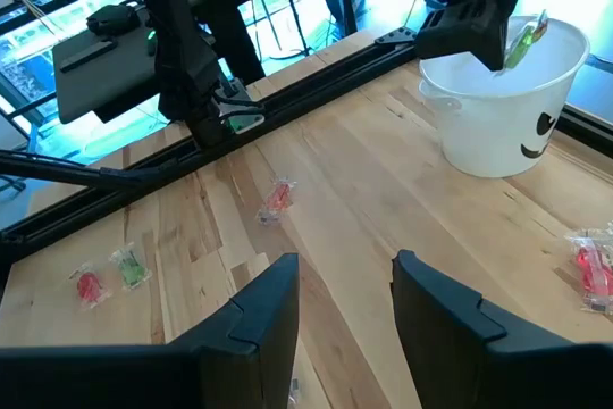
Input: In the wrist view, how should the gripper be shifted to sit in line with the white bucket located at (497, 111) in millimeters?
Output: In its own frame, the gripper should go toward the white bucket by 152 mm to the right and 18 mm up.
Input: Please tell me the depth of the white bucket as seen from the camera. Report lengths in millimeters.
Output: The camera is separated from the white bucket by 326 mm.
